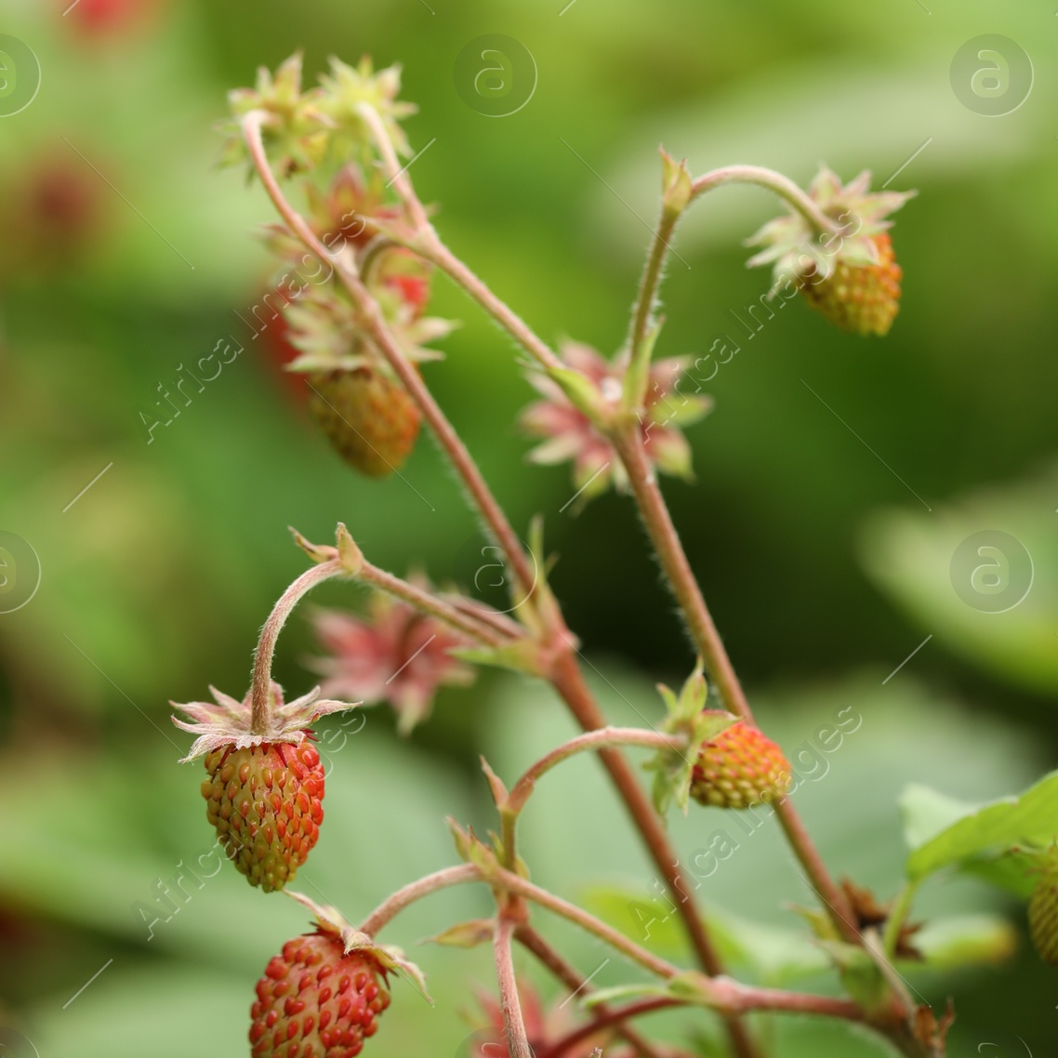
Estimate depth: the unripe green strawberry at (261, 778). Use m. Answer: 0.16 m
